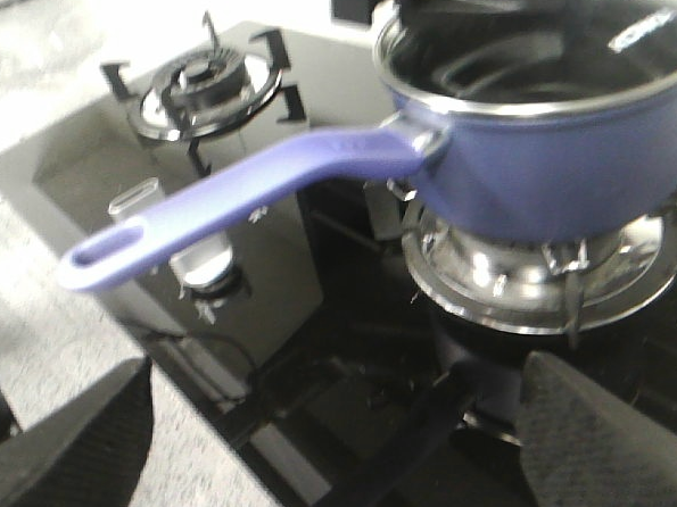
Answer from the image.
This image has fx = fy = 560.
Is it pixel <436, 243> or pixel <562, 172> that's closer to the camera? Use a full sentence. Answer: Of pixel <436, 243> and pixel <562, 172>, the lower depth value goes to pixel <562, 172>.
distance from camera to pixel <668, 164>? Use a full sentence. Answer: The estimated depth of pixel <668, 164> from the camera is 0.286 metres.
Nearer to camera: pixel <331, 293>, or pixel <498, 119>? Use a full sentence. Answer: Comparing pixel <331, 293> with pixel <498, 119>, the nearer to the camera is pixel <498, 119>.
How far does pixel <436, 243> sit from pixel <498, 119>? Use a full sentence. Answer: As the crow flies, pixel <498, 119> to pixel <436, 243> is 0.163 metres.
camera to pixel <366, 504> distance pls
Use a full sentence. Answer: Along the camera's viewing axis, pixel <366, 504> is 0.309 metres out.
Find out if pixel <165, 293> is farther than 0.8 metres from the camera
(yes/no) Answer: No.
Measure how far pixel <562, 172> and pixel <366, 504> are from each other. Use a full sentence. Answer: Pixel <562, 172> and pixel <366, 504> are 0.202 metres apart.
